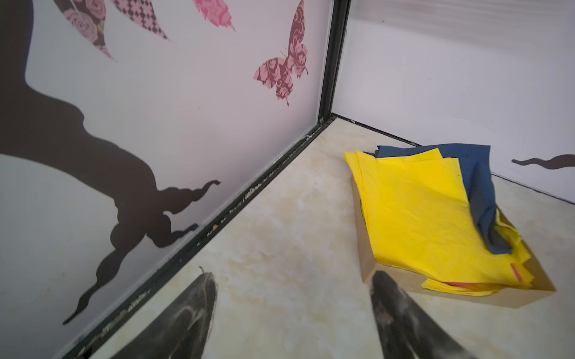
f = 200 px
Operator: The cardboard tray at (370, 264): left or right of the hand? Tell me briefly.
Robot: Right, that's it.
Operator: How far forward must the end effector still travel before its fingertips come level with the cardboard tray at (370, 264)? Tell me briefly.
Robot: About 12.0 centimetres, forward only.
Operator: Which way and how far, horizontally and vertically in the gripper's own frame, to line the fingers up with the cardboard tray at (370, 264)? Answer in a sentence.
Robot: Move the gripper 10.6 centimetres to the right and 13.1 centimetres down.
